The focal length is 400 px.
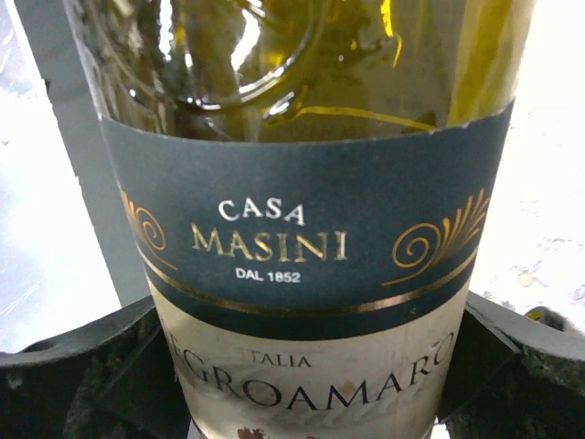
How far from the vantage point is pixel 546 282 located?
24.1 centimetres

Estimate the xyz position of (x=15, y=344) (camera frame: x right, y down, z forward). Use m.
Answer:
(-0.255, 0.116, 0.377)

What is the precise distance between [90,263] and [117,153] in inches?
12.74

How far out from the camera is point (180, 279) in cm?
6.2

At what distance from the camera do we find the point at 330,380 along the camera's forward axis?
0.063 m

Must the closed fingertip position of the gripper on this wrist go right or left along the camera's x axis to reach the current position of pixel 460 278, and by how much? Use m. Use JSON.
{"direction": "right", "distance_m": 0.020}

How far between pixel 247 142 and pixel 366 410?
0.167 ft

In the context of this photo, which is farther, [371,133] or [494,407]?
[494,407]

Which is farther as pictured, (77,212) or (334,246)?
(77,212)

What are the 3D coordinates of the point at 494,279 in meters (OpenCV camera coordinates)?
(0.133, 0.039, 0.250)

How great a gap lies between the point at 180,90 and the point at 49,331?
1.287 feet

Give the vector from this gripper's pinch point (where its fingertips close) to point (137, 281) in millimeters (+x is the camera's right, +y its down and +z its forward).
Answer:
(-135, 31, 181)

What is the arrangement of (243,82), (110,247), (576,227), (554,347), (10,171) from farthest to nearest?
(10,171), (110,247), (576,227), (554,347), (243,82)

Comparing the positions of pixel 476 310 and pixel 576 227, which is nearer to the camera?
pixel 476 310

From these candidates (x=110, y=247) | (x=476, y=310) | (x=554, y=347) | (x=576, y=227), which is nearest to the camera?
(x=554, y=347)

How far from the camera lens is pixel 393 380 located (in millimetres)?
66

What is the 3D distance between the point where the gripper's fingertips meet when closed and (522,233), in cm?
16.9

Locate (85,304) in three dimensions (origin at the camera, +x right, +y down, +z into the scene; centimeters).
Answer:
(-17.8, 7.3, 34.9)

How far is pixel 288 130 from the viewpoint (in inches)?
1.81

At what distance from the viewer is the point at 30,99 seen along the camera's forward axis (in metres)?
0.351

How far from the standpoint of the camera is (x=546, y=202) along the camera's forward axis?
23.9 cm

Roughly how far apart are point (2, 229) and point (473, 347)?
0.418 metres

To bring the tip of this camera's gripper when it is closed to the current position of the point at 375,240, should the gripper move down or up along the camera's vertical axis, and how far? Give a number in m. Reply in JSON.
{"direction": "up", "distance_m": 0.017}

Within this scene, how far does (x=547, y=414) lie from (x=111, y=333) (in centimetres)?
8.1

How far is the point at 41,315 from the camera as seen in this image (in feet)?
1.196

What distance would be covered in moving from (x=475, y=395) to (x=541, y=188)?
0.659 ft

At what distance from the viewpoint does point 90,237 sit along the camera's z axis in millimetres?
342
